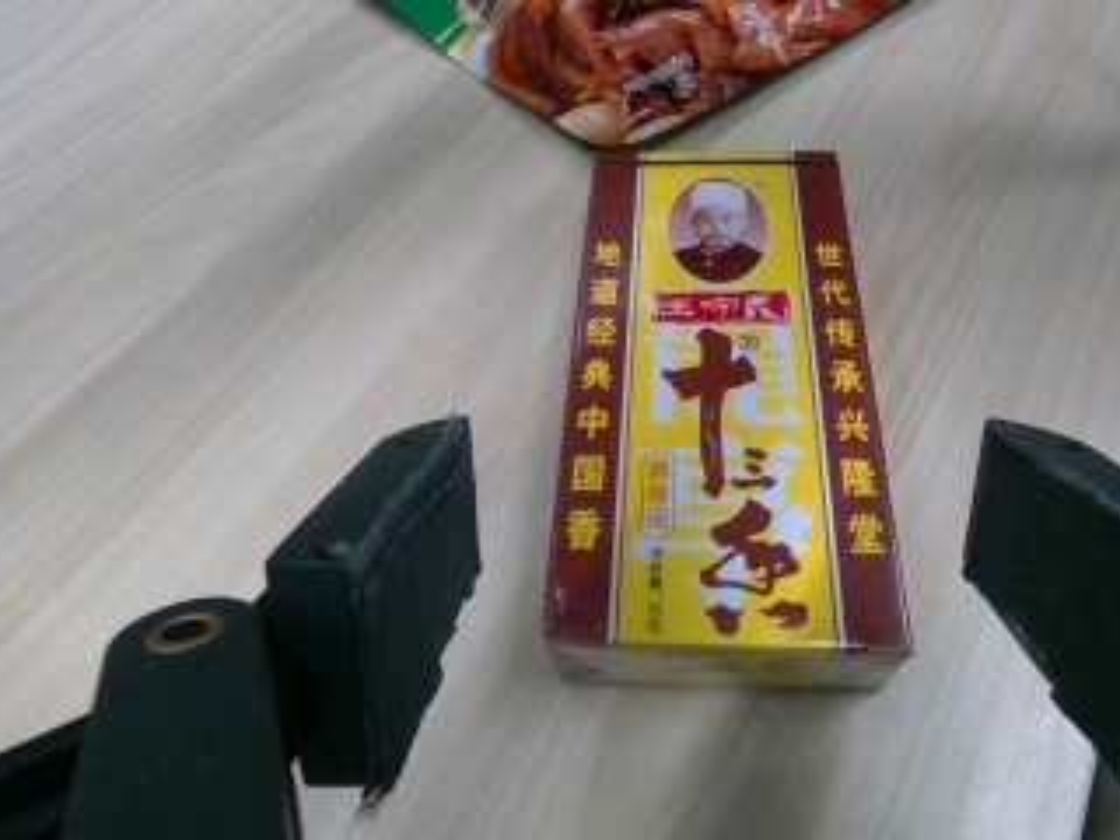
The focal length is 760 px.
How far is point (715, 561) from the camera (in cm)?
12.5
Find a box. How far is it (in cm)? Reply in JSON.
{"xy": [722, 586], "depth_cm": 12.2}
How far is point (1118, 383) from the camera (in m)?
0.172
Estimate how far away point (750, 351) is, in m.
0.148
